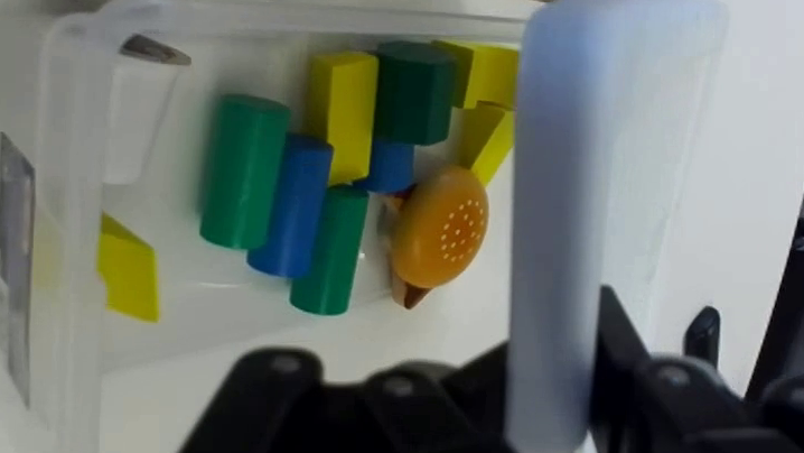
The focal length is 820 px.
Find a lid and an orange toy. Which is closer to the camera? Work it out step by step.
Lid: pixel (562, 199), depth ≈ 13.1 cm
Orange toy: pixel (440, 227), depth ≈ 46.6 cm
Comparison: 13.1 < 46.6
Answer: lid
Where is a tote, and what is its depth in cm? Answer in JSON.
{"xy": [78, 313], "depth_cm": 26.7}
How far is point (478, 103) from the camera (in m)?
0.487
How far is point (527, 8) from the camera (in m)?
0.486
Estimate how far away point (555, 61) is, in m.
0.128
